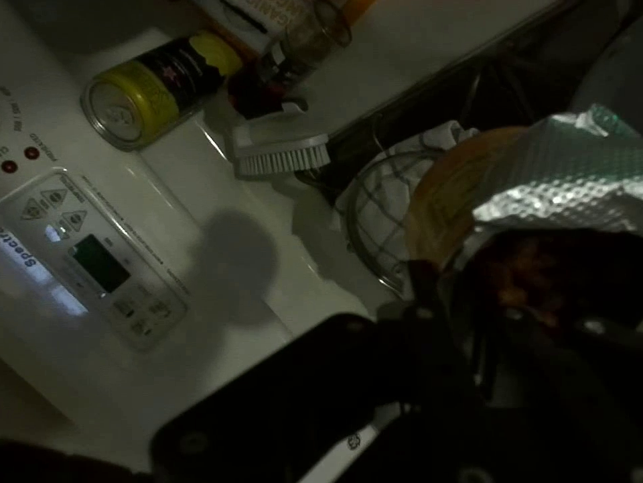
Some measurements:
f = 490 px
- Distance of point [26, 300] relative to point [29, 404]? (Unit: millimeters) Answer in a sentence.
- The distance of point [29, 404] from point [26, 300] is about 175 millimeters.
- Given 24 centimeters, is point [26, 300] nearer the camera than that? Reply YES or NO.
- NO
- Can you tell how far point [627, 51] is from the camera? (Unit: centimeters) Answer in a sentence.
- Point [627, 51] lies at roughly 27.9 centimeters from the camera.
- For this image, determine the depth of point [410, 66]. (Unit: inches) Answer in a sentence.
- The camera sees point [410, 66] at a depth of 16.1 inches.
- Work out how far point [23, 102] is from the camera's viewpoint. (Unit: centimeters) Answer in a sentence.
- In camera coordinates, point [23, 102] has a depth of 37.5 centimeters.
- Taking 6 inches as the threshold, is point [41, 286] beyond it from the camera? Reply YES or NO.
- YES
